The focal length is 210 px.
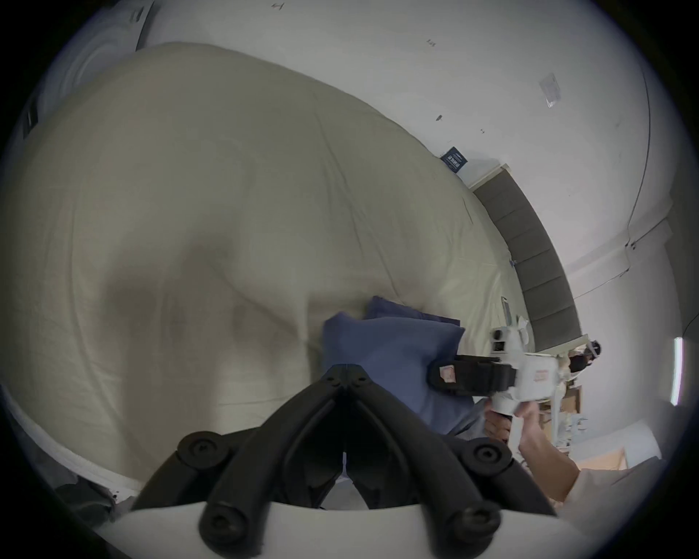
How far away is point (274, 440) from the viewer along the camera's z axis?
0.049 meters

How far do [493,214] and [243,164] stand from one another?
1.366 meters

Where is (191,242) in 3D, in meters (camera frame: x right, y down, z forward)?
(-0.139, -0.033, 0.145)

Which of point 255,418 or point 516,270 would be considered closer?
point 255,418

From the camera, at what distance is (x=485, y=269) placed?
60.4cm

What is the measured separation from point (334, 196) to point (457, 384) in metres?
0.295

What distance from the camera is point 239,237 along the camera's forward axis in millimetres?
175

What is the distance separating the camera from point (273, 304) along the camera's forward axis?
17.2 cm

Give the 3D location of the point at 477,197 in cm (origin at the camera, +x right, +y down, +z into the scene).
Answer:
(87.2, -56.8, 116.0)

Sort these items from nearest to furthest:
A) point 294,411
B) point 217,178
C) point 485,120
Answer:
point 294,411 → point 217,178 → point 485,120

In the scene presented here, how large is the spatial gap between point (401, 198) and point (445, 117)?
3.039 ft

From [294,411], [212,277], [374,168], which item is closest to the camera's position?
[294,411]

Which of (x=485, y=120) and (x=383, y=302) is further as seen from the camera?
(x=485, y=120)

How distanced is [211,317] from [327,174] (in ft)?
0.836

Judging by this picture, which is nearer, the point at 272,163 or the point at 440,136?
the point at 272,163

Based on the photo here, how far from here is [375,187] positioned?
353 mm

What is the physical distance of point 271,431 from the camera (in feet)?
0.175

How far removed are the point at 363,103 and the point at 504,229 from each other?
1027mm

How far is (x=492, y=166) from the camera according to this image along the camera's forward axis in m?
1.085

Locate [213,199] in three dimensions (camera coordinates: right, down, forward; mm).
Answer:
(-138, -82, 170)

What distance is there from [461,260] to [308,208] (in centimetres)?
41.2

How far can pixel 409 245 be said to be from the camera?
0.343 m

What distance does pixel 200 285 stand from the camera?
140 millimetres
